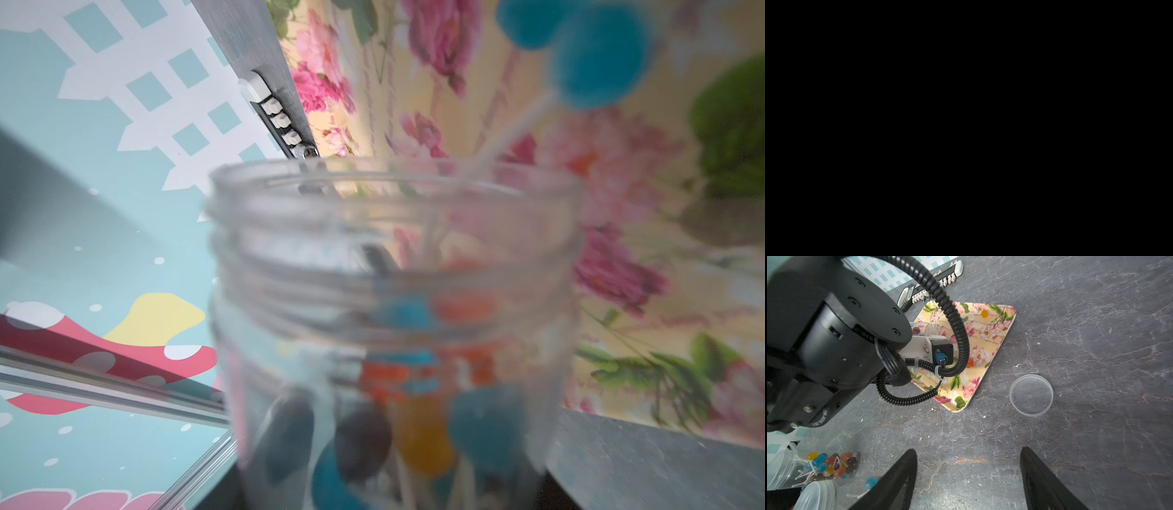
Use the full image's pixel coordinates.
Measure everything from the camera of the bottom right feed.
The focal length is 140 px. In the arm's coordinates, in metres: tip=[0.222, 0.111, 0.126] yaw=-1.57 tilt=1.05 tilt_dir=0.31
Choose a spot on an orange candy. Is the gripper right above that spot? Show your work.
Orange candy: pixel (984, 313)
Going straight down, the gripper lands at: (1009, 463)
Gap right in the picture ≈ -0.014 m
Gap up in the picture ≈ 0.267 m
Picture right, in the arm's axes = (cos(yaw), sin(yaw)) = (cos(-1.57), sin(-1.57)) = (0.001, -1.000)
Picture up, in the arm's axes = (-sin(yaw), cos(yaw)) = (1.000, 0.001)
Move = gap right × picture right + gap up × picture up = -0.014 × (0.001, -1.000) + 0.267 × (1.000, 0.001) = (0.267, 0.014) m
Goal = tip + move = (0.222, 0.111) + (0.267, 0.014) = (0.489, 0.125) m
Distance to move = √(0.267² + 0.014²) = 0.267 m
Lined up (within 0.02 m)? 0.267 ≥ 0.02, so no
